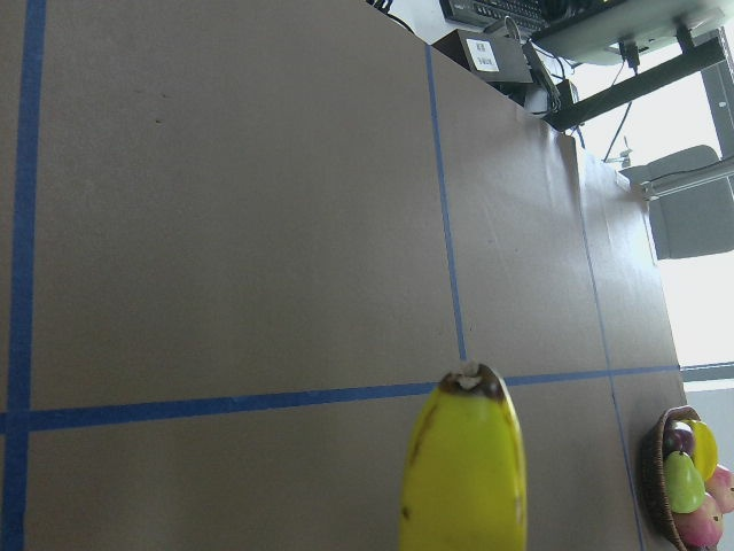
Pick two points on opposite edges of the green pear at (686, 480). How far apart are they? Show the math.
Real size ≈ 5.4 cm
Edges: (665, 485), (701, 478)
Apparent size = √((701 - 665)² + (485 - 478)²) = 37 px
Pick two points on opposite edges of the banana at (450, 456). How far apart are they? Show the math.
Real size ≈ 3.0 cm
Edges: (406, 456), (524, 456)
Apparent size = 524 - 406 = 118 px
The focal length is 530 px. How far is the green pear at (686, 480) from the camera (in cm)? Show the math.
Depth = focal length · real size / apparent size = 530 · 5.4 / 37 = 77.4 cm
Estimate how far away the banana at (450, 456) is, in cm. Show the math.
Depth = focal length · real size / apparent size = 530 · 3.0 / 118 = 13.5 cm
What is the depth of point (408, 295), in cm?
50.2
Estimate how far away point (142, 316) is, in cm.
31.5
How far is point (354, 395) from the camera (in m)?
0.426
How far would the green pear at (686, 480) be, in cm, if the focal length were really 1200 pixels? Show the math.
Depth = focal length · real size / apparent size = 1200 · 5.4 / 37 = 175.1 cm
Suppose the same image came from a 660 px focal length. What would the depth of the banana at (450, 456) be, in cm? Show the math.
Depth = focal length · real size / apparent size = 660 · 3.0 / 118 = 16.8 cm
